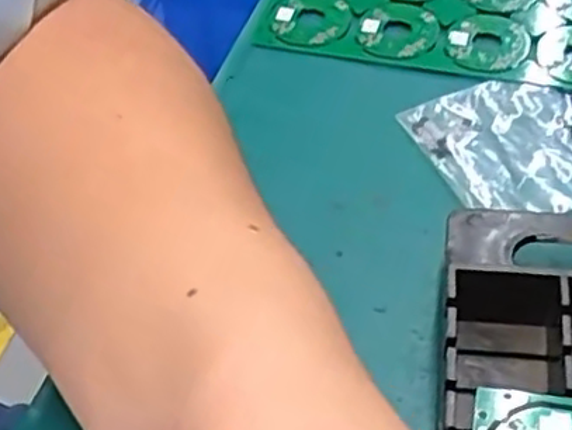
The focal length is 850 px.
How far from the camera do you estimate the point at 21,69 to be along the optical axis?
294 mm

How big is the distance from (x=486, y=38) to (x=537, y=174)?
0.091 m

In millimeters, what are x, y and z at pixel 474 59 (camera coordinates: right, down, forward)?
(88, -73, 394)

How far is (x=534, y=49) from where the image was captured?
0.396m

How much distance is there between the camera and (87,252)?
224 millimetres

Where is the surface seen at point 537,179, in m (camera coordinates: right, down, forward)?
(0.103, -0.015, 0.340)

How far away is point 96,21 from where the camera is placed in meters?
0.312

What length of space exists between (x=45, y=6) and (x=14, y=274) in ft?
0.336

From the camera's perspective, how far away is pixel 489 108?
37.1 centimetres

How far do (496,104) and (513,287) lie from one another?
0.120 m

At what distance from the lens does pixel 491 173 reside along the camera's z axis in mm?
343

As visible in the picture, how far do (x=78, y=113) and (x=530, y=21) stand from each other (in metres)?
0.235

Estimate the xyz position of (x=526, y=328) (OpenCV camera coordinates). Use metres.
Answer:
(0.085, 0.040, 0.295)

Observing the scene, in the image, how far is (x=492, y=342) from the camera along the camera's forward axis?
292 mm

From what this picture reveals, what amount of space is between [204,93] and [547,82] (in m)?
0.172

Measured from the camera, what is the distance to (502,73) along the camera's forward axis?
0.385 meters

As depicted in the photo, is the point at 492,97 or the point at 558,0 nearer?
the point at 492,97

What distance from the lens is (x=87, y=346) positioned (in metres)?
0.211
